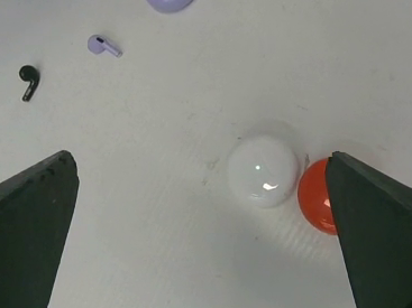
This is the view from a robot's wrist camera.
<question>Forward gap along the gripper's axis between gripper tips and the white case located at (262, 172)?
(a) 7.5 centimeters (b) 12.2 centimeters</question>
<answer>a</answer>
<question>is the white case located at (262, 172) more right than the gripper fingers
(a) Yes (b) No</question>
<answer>a</answer>
